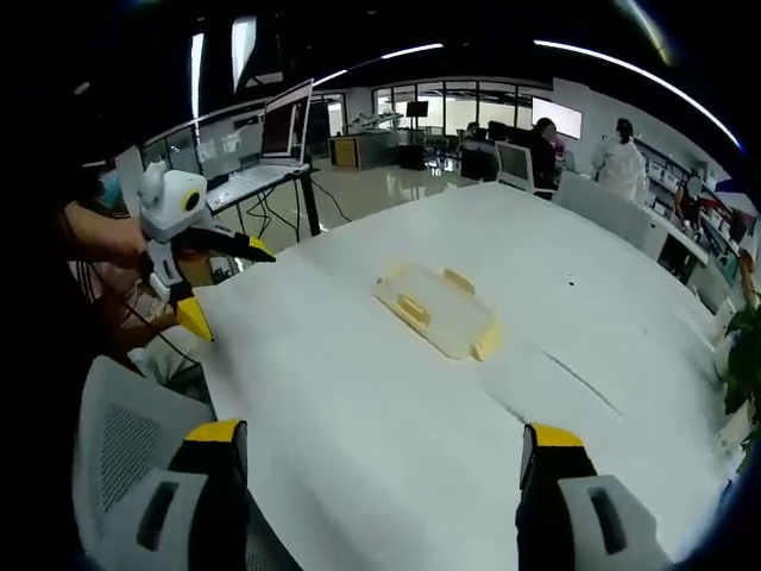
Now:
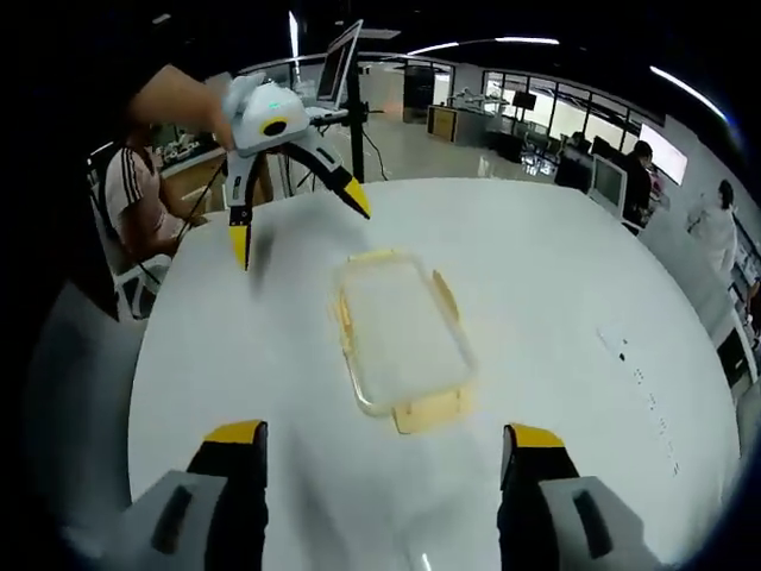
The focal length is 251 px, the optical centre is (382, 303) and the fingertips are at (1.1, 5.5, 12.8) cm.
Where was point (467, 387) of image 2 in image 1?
[496, 324]
